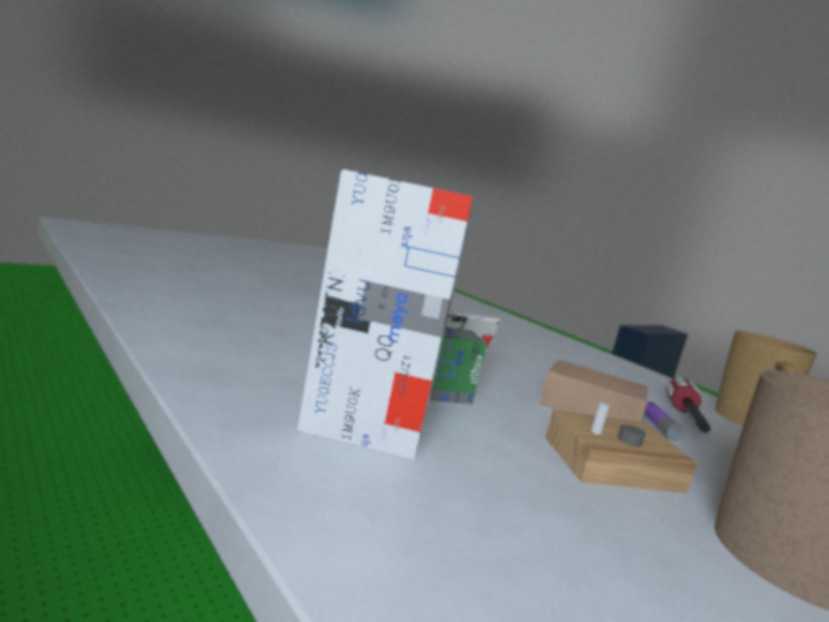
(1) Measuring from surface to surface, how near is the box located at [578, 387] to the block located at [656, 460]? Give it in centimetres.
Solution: 2.9
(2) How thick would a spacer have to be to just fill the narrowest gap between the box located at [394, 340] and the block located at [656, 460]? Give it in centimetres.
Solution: 9.0
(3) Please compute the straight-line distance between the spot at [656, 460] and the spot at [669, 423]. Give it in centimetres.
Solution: 11.7
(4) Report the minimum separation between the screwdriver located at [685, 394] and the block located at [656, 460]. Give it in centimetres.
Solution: 7.7
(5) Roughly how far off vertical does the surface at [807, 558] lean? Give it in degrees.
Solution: 3
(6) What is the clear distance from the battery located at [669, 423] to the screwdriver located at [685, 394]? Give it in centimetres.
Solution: 1.6
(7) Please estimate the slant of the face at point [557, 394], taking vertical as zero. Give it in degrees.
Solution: 0
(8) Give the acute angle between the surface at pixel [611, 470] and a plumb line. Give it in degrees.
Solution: 0
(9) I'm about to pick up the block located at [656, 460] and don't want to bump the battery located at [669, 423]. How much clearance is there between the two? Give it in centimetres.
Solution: 4.9
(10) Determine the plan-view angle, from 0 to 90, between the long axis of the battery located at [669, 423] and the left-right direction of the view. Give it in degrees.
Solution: 89
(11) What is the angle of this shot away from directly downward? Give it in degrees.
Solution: 78
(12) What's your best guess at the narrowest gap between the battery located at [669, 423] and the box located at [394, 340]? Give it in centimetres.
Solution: 20.8
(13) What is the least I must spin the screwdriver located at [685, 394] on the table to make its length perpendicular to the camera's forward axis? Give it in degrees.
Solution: 75
